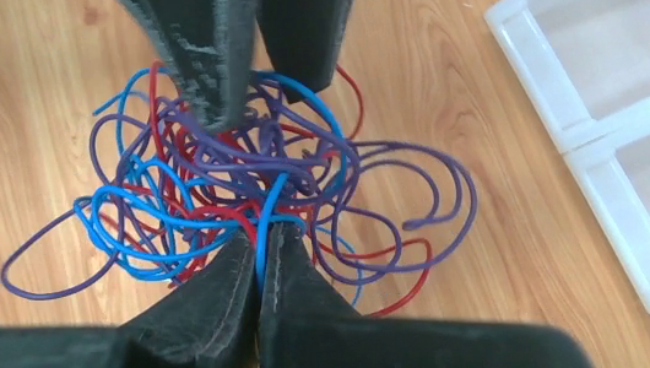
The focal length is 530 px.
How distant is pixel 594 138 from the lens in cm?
37.1

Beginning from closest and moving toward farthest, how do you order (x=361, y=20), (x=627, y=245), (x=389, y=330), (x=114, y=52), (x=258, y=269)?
(x=389, y=330), (x=258, y=269), (x=627, y=245), (x=114, y=52), (x=361, y=20)

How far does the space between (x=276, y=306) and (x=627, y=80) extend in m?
0.44

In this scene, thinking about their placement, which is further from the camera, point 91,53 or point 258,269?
point 91,53

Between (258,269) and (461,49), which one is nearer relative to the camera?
(258,269)

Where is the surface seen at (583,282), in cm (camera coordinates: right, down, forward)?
(18.7, 7.2, 39.9)

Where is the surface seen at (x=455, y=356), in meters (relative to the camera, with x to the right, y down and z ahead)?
(0.008, 0.010, 0.033)

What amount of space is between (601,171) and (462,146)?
0.09 metres

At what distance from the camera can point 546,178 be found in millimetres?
413

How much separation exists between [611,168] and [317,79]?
30.8 cm

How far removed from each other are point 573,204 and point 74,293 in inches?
14.57

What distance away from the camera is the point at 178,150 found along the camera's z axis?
0.14 meters

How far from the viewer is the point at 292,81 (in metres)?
0.14

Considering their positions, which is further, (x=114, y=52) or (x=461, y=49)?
(x=461, y=49)

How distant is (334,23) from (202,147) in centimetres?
4.6

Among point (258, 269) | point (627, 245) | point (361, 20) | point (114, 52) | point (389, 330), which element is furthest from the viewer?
point (361, 20)

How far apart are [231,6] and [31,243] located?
33.2 cm

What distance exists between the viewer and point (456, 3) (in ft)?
1.44

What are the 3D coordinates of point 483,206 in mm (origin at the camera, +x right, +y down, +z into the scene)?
(117, 17, 403)

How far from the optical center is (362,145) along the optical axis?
1.294ft

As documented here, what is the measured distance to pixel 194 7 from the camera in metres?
0.10

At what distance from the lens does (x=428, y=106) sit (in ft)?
1.36

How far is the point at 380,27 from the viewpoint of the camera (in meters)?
0.42
